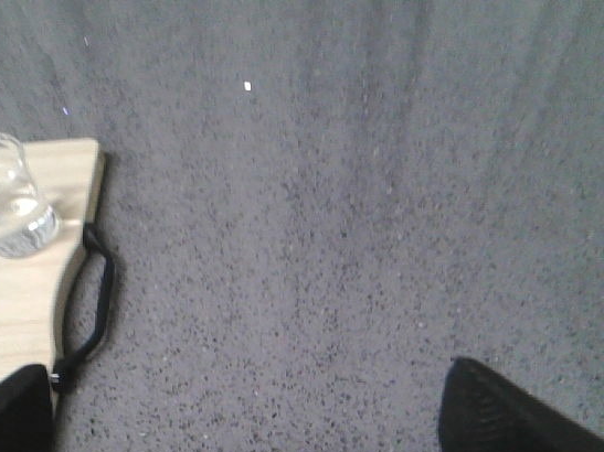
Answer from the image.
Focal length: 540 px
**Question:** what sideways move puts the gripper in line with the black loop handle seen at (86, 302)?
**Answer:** 3.9 inches to the left

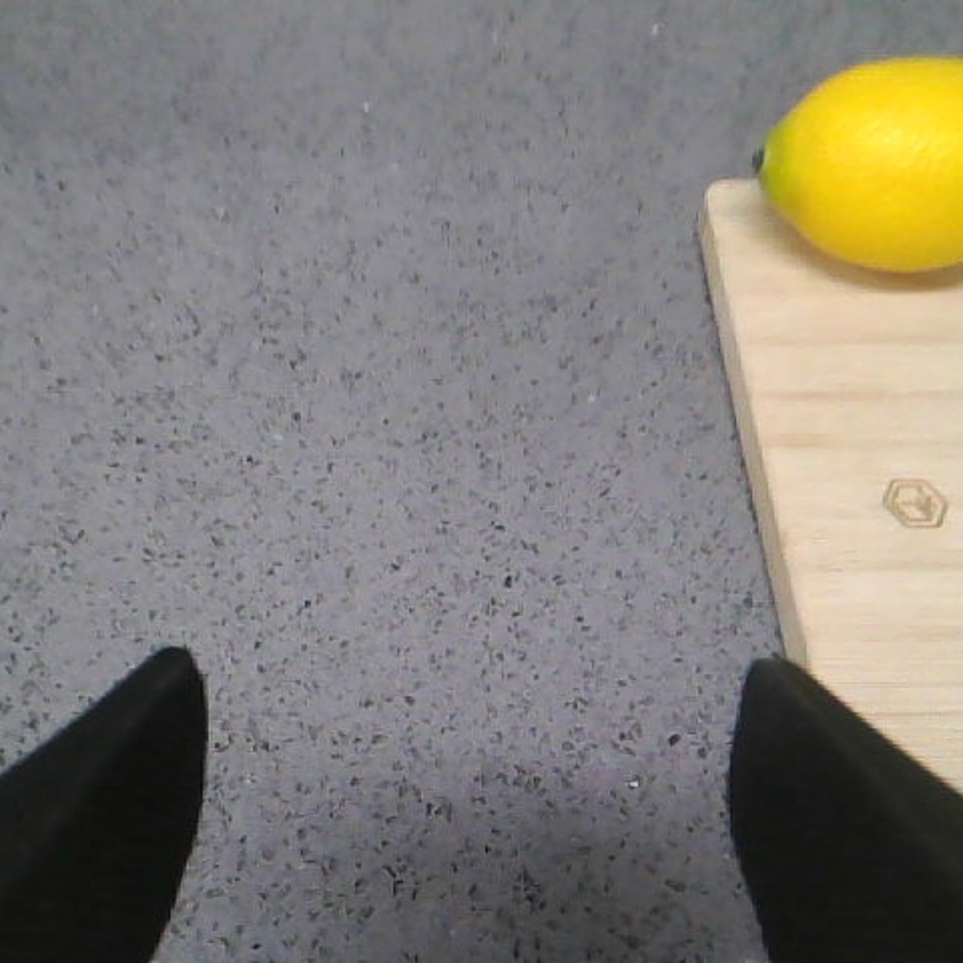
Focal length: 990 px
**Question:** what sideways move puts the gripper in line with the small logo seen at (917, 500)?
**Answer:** 5.0 inches to the right

